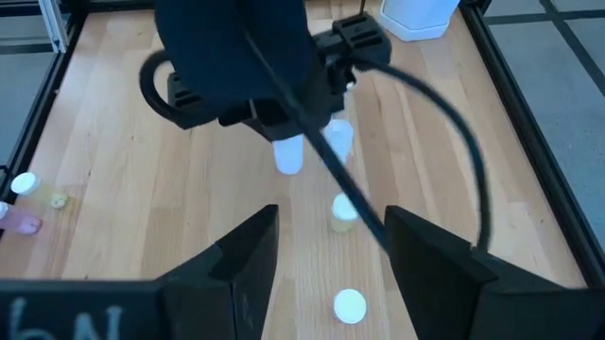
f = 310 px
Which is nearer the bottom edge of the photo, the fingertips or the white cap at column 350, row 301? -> the white cap at column 350, row 301
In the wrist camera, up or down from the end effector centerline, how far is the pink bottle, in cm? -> 13.6 cm down
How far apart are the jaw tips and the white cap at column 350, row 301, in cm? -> 17.2 cm
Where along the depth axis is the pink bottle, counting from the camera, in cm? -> 36.7 cm
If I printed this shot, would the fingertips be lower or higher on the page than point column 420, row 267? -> higher
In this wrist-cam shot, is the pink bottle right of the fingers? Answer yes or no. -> no
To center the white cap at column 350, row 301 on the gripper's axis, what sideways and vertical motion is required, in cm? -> 2.8 cm right, 13.6 cm down
